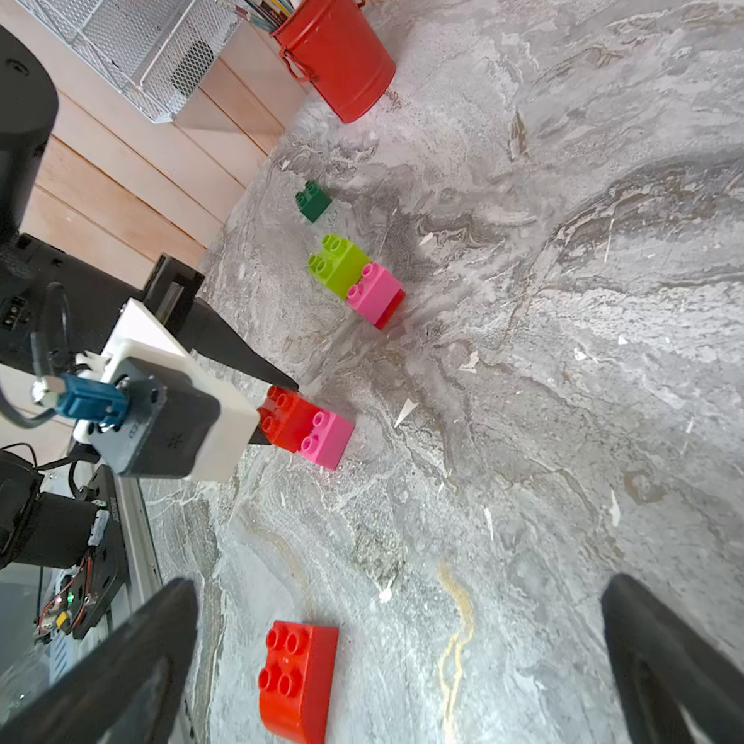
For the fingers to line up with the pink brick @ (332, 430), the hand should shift 4.8 cm left.
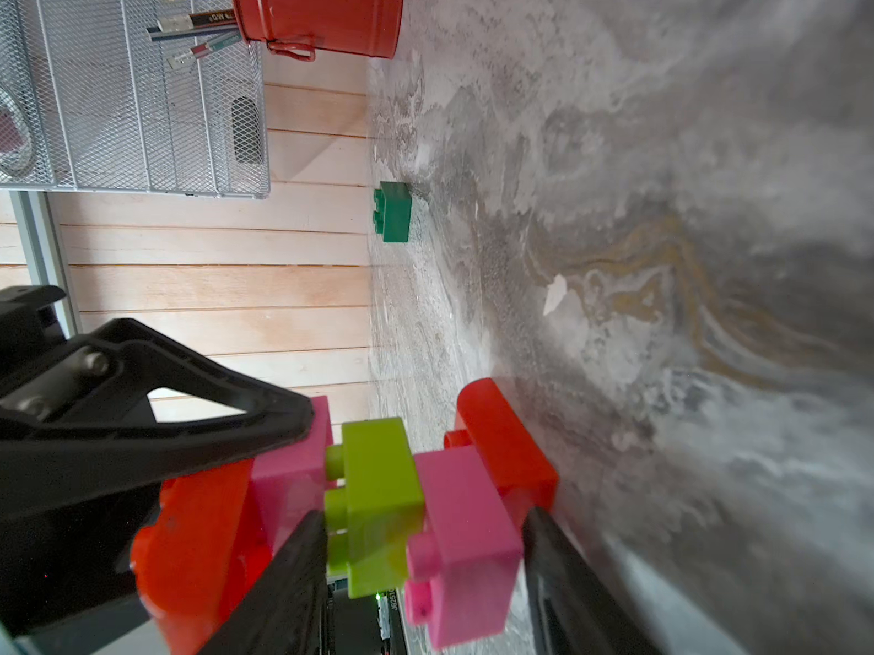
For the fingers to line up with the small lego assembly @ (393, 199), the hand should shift 2.8 cm left.
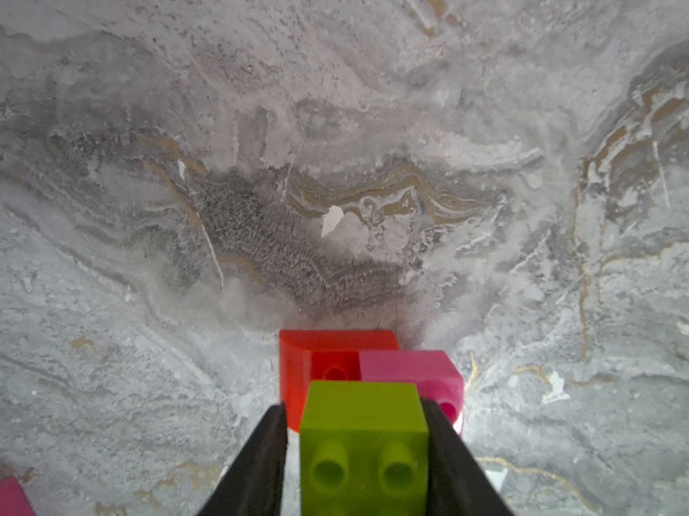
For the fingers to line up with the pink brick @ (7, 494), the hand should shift 14.3 cm left.
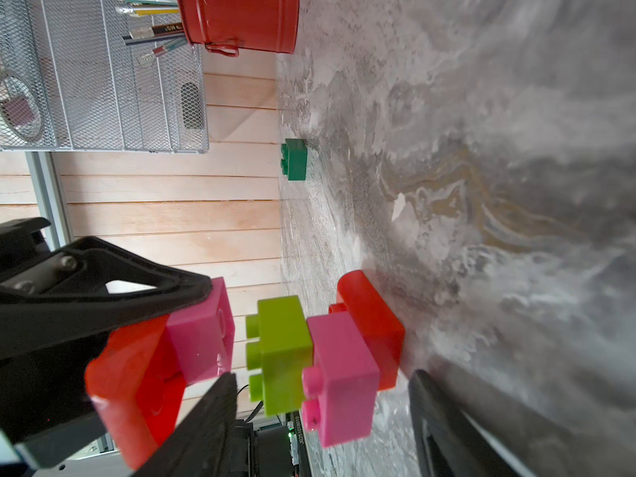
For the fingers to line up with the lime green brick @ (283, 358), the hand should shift 1.6 cm left.
